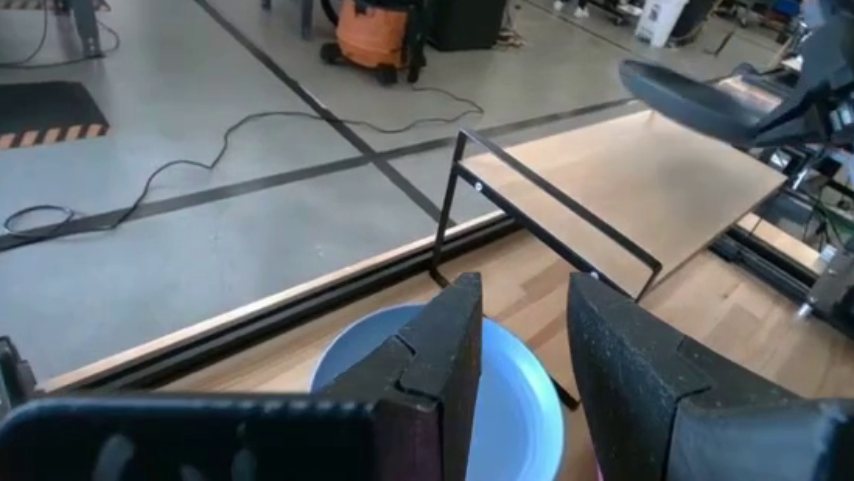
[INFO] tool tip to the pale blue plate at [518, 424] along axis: 23 cm.
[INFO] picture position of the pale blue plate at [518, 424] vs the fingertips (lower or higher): Lower.
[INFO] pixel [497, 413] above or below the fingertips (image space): Below.
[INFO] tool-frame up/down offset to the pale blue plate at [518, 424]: Down: 25 cm.
